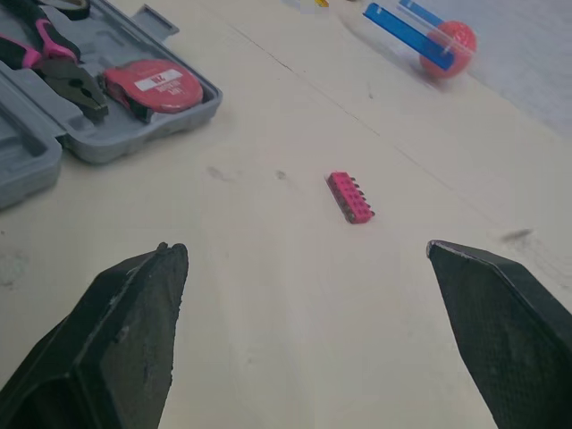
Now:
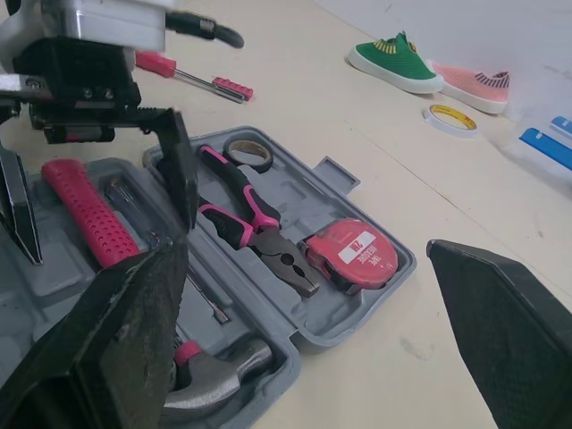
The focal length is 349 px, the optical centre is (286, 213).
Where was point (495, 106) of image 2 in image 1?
out of view
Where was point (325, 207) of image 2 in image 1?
[142, 54]
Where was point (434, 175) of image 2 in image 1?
[278, 45]
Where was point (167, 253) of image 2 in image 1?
on the gripper
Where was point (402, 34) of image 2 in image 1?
out of view
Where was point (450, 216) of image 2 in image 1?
[285, 77]
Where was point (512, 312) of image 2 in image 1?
on the gripper
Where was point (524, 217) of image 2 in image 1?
[361, 84]
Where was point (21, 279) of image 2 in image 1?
out of view
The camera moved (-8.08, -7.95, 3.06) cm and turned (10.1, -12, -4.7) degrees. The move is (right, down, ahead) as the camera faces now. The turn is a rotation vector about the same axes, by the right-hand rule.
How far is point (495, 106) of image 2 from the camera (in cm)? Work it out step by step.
Same point in image 1: out of view, so can't triangulate
Estimated depth ≈ 63.3 cm
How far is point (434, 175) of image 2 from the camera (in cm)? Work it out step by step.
Same point in image 1: (278, 45)
Lens distortion: small
With the camera's turn undone = (278, 45) rotated by (-10.1, 12, 4.7) degrees = (361, 116)
Disparity in x = 361 - 434 = -73 px
Pixels from centre = 361 - 286 = 75 px
Depth = (focal length · move right - pixels from centre · move ahead) / disparity = (349 · (-8.08) - 75 · 3.06) / (-73) = (-2819.92 - 229.5) / (-73) = -3049.42 / (-73) = 41.8 cm
